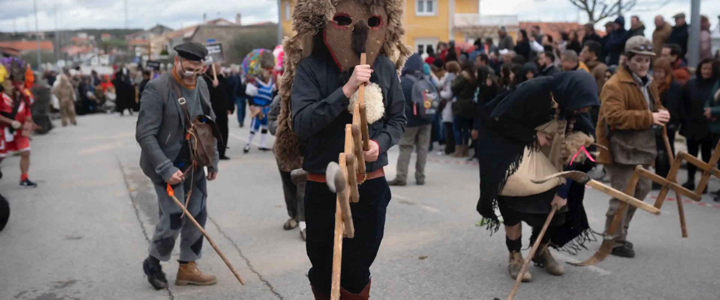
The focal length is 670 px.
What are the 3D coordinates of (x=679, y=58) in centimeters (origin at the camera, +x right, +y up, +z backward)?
(504, 144, -1052)

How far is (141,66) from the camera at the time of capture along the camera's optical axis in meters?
25.5

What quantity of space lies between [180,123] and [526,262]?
8.26 feet

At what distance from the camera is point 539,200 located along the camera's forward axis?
483cm

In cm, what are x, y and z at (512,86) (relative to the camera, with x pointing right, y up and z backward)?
(194, 81, -848)

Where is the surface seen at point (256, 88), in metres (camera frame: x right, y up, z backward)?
(-1.87, 1.12, -12.09)

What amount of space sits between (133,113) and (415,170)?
21015 mm

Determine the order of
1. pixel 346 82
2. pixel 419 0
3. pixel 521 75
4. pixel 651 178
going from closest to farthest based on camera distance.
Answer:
1. pixel 346 82
2. pixel 651 178
3. pixel 521 75
4. pixel 419 0

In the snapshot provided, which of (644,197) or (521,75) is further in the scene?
(521,75)

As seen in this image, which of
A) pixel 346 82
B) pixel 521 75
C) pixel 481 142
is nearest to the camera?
pixel 346 82

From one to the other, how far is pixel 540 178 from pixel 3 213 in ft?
17.3

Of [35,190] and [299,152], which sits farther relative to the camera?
[35,190]

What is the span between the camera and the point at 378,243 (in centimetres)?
344

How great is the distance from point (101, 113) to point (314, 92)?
28.5 metres

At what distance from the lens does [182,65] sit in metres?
4.66

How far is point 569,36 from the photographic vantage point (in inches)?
567

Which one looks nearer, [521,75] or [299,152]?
[299,152]

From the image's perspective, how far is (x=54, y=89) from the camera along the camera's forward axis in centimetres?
2241

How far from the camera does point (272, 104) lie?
18.7 feet

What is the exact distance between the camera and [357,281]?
10.9ft

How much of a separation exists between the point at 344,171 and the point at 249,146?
10850 millimetres

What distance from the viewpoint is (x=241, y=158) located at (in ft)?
39.8

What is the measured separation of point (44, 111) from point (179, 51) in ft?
41.1
